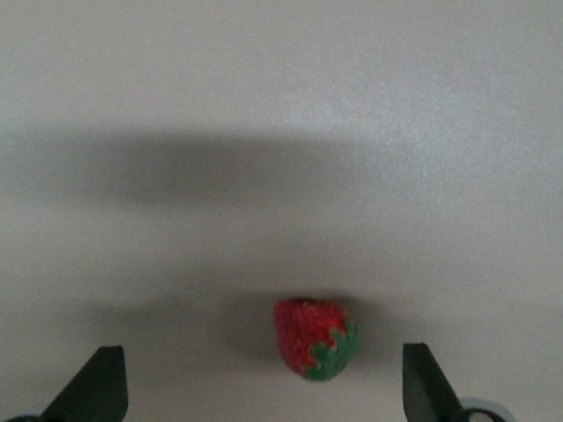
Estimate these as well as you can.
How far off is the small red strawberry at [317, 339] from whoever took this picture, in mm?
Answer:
About 189mm from the camera.
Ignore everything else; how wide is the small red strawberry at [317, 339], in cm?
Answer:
3.1cm wide.
